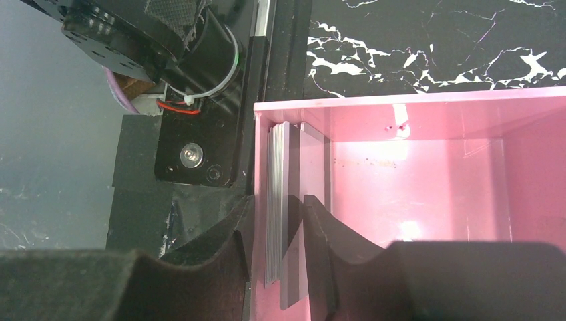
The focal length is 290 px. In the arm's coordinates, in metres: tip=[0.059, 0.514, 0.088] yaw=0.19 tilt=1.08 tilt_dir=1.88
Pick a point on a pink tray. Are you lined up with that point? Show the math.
Pink tray: at (448, 160)
Spot straight below the gripper: (268, 197)
Error right in the image: about 0.107 m
Error up in the image: about 0.026 m
Image right, in the arm's axes = (cos(yaw), sin(yaw)) = (cos(0.19), sin(0.19)) = (0.982, 0.189)
Image up, in the arm's axes = (-sin(yaw), cos(yaw)) = (-0.189, 0.982)
Move = error right * image right + error up * image up = 0.107 * (0.982, 0.189) + 0.026 * (-0.189, 0.982) = (0.100, 0.046) m
New position = tip + move = (0.059, 0.514) + (0.100, 0.046) = (0.159, 0.560) m
Distance to move = sqrt(0.100^2 + 0.046^2) = 0.110 m
Lined up (within 0.02 m)? 0.110 >= 0.02, so no
